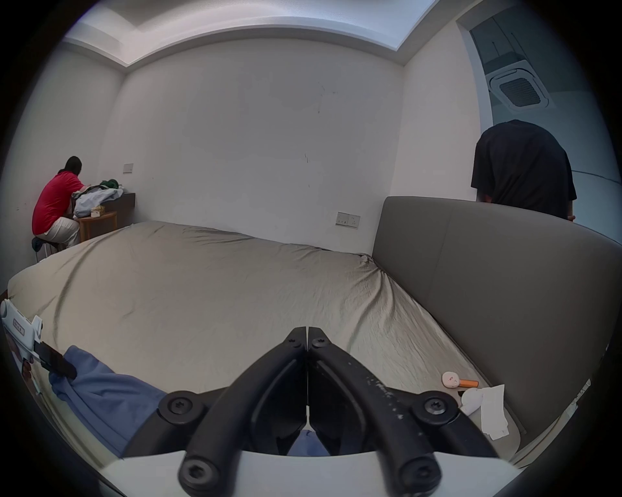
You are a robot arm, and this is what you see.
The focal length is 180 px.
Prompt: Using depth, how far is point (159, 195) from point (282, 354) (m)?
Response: 1.836 m

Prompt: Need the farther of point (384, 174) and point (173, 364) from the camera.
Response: Point (384, 174)

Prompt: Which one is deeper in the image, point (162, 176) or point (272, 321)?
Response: Point (162, 176)

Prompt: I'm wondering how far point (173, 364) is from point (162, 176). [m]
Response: 1.624 m

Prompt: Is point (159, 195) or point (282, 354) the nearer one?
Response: Point (282, 354)

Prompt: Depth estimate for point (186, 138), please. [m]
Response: 1.119 m

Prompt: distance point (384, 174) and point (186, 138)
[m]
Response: 1.654 m

